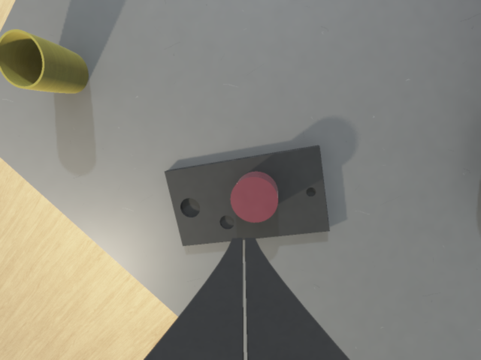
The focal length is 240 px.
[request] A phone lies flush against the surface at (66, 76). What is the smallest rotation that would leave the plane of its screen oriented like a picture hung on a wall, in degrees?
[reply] 2
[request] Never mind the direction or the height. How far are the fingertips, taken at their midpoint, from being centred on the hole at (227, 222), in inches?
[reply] 2
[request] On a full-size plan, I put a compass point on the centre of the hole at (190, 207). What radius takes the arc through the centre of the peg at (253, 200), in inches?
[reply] 3
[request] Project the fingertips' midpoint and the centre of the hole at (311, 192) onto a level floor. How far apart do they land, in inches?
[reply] 2
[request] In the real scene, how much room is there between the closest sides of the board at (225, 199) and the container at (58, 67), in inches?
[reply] 5
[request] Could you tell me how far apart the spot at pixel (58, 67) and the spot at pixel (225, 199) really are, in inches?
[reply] 7
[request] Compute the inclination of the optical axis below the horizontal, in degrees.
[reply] 75
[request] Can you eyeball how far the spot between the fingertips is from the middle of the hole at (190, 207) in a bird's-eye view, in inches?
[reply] 3
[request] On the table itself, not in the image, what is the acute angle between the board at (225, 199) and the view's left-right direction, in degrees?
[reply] 10
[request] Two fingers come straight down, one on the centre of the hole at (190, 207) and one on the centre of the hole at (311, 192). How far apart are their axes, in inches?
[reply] 5
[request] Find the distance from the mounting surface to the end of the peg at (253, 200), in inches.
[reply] 1
